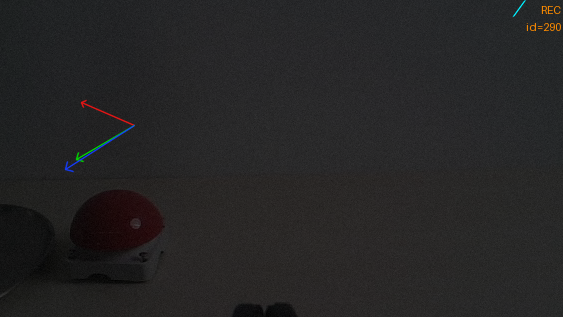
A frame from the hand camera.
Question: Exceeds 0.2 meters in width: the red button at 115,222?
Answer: Nope

